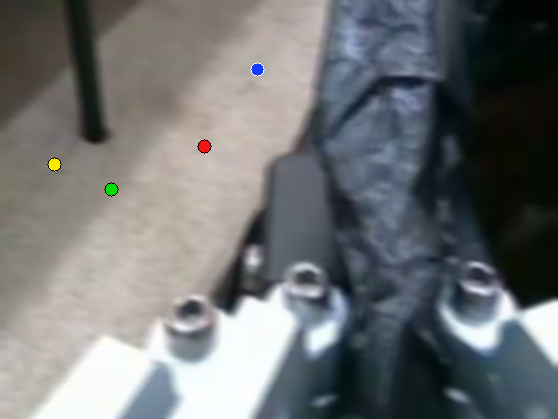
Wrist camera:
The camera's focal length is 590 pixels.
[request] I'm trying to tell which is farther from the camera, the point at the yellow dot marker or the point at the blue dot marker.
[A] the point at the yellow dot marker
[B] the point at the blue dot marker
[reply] [B] the point at the blue dot marker
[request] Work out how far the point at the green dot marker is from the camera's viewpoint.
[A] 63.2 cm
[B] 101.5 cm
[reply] [A] 63.2 cm
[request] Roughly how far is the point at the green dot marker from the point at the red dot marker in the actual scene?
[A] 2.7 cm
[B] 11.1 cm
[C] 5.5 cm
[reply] [B] 11.1 cm
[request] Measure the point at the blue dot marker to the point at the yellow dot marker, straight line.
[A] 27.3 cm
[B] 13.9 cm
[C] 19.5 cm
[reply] [A] 27.3 cm
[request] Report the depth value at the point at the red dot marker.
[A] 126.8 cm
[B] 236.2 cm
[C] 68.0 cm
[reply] [C] 68.0 cm
